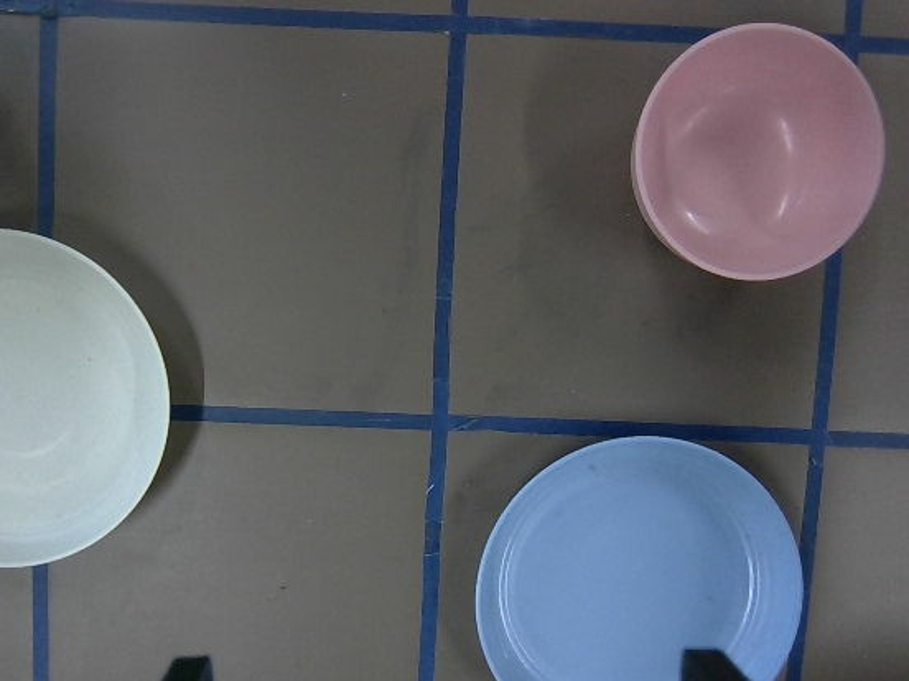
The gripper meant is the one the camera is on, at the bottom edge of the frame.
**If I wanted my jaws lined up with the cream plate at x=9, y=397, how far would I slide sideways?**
left: 24.5 centimetres

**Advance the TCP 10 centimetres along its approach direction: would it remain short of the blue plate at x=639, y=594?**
yes

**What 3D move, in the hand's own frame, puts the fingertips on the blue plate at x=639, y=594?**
right: 14.9 centimetres; down: 10.6 centimetres; forward: 31.9 centimetres

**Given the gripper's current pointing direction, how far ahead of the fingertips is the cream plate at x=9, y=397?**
31.5 centimetres

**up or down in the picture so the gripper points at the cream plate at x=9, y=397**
up

